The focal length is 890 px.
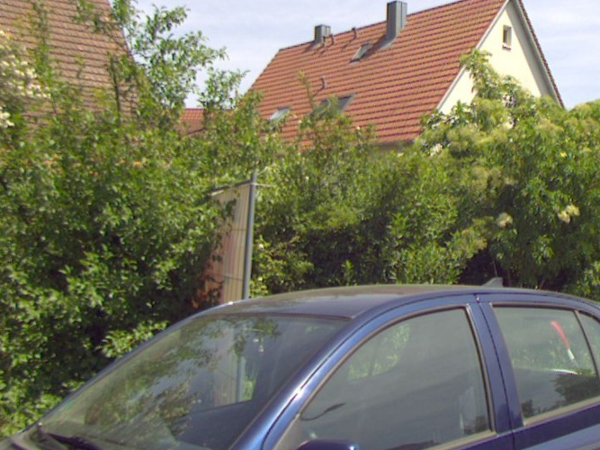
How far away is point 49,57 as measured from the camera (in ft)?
24.9

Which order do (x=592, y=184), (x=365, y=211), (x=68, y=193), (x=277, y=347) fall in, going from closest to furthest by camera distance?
(x=277, y=347), (x=68, y=193), (x=365, y=211), (x=592, y=184)

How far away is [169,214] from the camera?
6.68 m

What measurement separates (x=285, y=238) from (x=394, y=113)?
23336mm

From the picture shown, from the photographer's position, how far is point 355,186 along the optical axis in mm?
9608

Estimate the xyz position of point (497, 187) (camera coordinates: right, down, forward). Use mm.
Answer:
(2377, -425, 10639)

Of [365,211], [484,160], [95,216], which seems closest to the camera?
[95,216]

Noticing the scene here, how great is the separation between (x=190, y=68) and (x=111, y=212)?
4.86 ft

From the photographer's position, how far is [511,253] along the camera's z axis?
35.0 feet

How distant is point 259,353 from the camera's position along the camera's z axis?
2878 mm

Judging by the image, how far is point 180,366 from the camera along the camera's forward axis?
10.3 ft

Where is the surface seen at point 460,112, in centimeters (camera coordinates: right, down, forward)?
(231, -155, 1279)

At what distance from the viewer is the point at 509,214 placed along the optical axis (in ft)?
33.9

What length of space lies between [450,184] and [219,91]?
4760mm

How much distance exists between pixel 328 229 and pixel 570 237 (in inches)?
127

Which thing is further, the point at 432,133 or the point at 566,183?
the point at 432,133

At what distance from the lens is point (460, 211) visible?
10778 mm

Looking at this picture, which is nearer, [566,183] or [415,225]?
[415,225]

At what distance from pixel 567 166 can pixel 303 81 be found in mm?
3401

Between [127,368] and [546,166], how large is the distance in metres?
7.87

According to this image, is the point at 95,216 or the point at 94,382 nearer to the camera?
the point at 94,382

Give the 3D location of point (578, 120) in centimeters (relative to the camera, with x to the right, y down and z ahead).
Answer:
(354, -127, 1122)

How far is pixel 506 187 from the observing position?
1072 cm
